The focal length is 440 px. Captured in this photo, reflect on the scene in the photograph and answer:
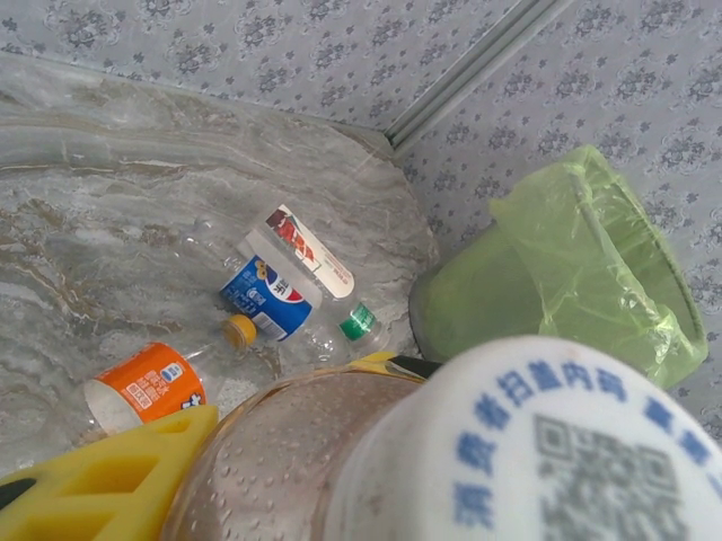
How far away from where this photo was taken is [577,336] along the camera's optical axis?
449 millimetres

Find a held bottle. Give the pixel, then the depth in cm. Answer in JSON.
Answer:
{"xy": [282, 462], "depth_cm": 6.2}

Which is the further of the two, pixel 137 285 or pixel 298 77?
pixel 298 77

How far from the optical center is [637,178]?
0.618 metres

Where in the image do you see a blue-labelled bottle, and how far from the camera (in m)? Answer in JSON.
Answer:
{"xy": [269, 299], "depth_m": 0.415}

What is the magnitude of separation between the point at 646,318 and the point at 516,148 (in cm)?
41.1

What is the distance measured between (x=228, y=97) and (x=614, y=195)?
1.795 feet

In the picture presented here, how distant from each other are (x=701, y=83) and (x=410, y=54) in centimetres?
39.4

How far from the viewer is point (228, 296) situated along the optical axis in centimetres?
42.5

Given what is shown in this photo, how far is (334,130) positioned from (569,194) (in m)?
0.407

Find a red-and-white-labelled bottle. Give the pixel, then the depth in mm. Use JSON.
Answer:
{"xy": [307, 250], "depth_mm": 463}

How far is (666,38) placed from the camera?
581 millimetres

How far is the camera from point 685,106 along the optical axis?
0.575m

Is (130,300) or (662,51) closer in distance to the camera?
(130,300)

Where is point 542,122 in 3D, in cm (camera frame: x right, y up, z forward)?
(27.9, 23.7, 70.0)

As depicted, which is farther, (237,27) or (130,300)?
(237,27)

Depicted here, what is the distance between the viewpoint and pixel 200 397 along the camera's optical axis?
32.7 centimetres

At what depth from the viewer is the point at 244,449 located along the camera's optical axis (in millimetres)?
65

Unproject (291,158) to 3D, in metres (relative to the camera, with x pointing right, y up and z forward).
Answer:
(-0.105, 0.158, 0.620)

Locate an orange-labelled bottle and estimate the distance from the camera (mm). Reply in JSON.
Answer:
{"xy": [141, 389], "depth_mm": 296}

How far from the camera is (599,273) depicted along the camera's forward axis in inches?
16.32
